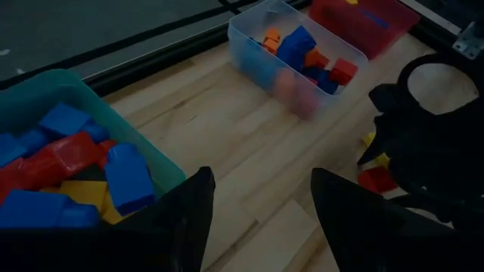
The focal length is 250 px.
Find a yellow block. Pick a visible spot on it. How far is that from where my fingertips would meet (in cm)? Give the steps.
Where the fingertips would meet: pixel (266, 181), depth ≈ 11.0 cm
Yellow block: pixel (86, 191), depth ≈ 21.8 cm
Forward = object depth − fingertip depth = 21.8 − 11.0 = 10.8 cm
Right of the fingertips ≈ -15.2 cm
Down from the fingertips ≈ 2.9 cm
Straight-line distance = √(forward² + right² + down²) = √(10.8² + (-15.2)² + 2.9²) = 18.9 cm
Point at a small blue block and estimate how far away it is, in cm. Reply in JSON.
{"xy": [32, 140], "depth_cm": 23.3}
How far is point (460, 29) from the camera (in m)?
0.61
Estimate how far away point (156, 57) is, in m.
0.34
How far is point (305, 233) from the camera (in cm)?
27.2
